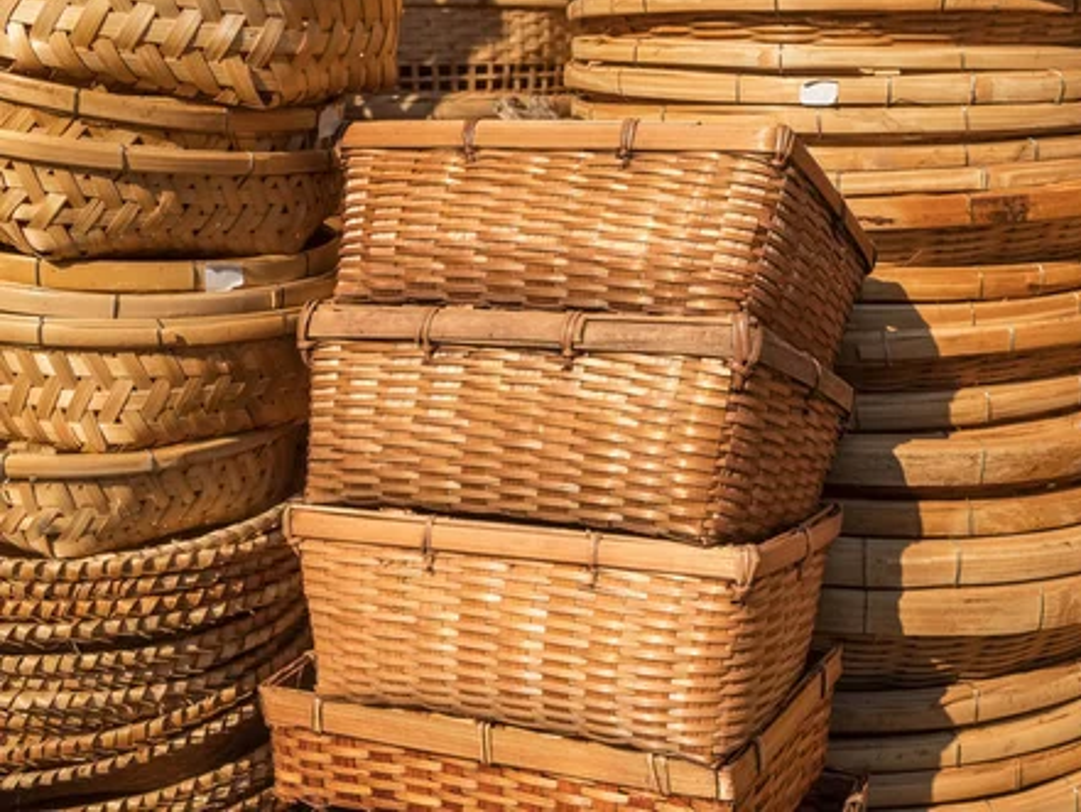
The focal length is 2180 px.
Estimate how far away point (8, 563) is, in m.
1.627
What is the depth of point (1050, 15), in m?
1.767
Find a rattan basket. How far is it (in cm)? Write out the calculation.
Pixel: (587, 609)
Edge pixels: (307, 599), (807, 648)
Apparent size = √((807 - 307)² + (648 - 599)²) = 502 px
Real size ≈ 34.2 cm
Depth = focal length × real size / apparent size = 2180 × 34.2 / 502 = 148.5 cm
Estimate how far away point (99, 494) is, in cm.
164.2
